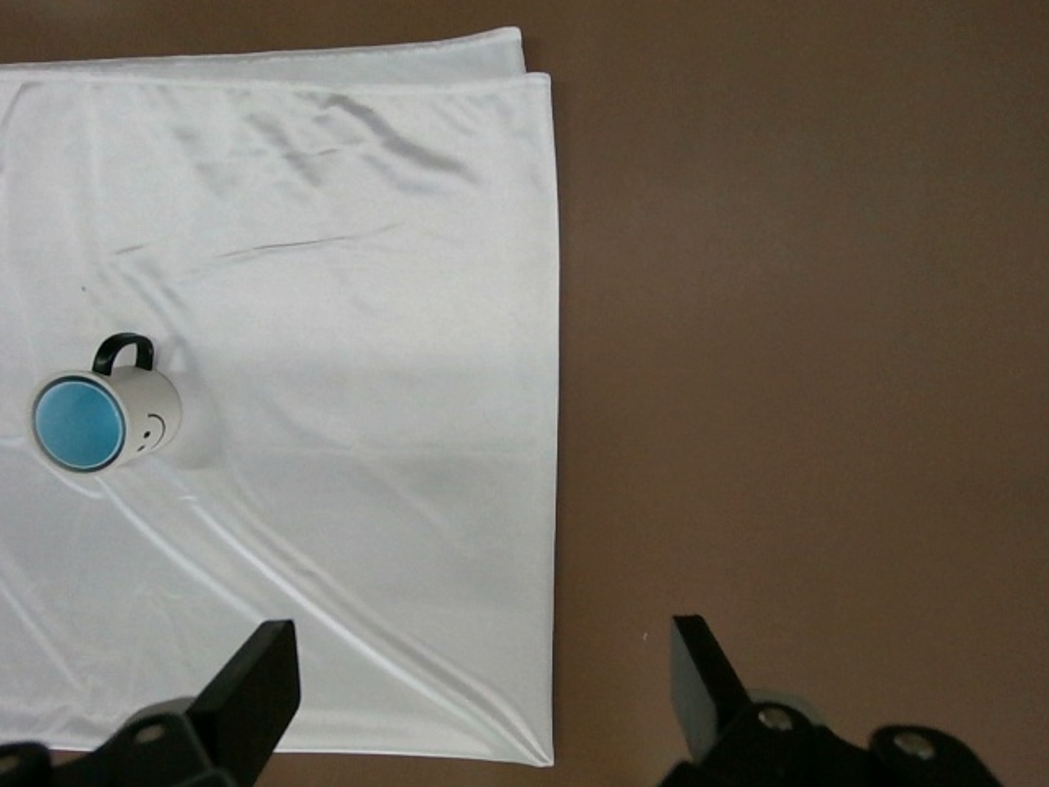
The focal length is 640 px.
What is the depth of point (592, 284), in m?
0.581
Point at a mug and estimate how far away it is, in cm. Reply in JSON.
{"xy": [104, 417], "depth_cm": 54.0}
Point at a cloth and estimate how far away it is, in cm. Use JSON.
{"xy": [322, 228], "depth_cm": 58.6}
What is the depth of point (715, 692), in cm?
11.5
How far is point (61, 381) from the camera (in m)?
0.536
